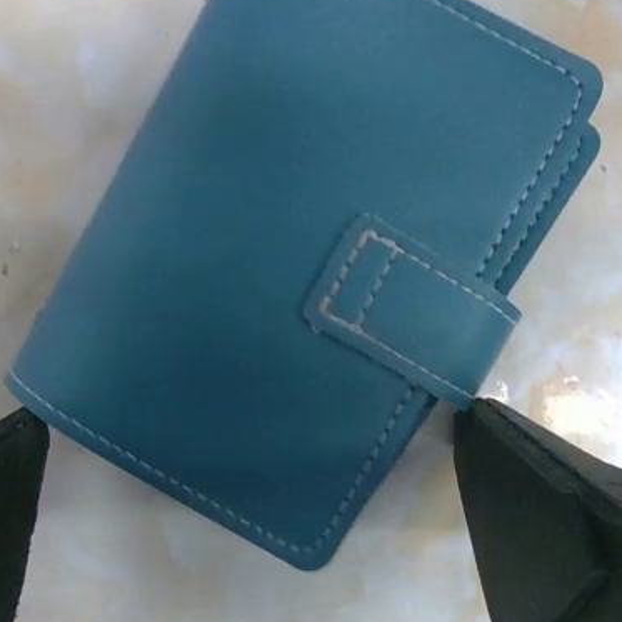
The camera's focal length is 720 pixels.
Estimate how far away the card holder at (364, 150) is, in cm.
12.6
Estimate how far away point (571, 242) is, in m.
0.15
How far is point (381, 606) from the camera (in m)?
0.16
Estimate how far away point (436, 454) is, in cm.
15.4
